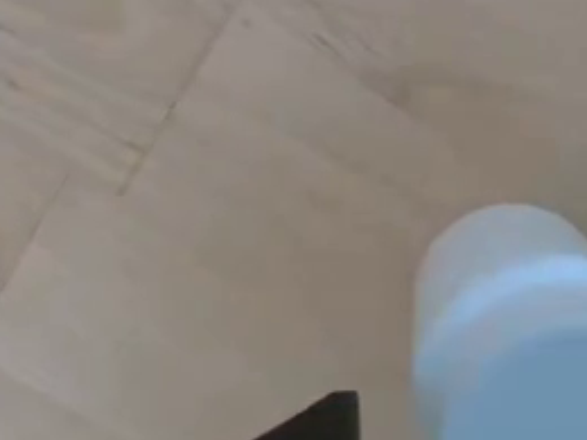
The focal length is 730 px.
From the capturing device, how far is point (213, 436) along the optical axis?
162 mm

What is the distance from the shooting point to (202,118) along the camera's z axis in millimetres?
151

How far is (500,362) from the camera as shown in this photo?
74 millimetres

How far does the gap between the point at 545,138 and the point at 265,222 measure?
0.06 meters

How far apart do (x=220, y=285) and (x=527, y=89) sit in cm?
7.4

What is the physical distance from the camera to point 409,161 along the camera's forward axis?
0.15 m

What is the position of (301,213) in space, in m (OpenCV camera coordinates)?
(0.002, -0.001, 0.151)

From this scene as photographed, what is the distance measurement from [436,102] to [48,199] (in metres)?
0.08

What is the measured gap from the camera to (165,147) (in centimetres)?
15.3

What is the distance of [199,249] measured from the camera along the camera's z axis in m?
0.15

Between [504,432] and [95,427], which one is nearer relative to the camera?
[504,432]

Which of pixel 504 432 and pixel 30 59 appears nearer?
pixel 504 432

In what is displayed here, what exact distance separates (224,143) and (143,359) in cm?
4.9

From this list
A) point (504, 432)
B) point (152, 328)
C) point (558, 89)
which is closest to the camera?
point (504, 432)

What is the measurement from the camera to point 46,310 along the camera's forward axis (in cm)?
16.2

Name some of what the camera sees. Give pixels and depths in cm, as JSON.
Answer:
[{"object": "standing bottle", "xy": [565, 391], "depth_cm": 7.4}]

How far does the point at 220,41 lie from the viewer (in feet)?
0.48

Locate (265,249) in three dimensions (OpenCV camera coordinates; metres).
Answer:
(-0.005, 0.006, 0.153)
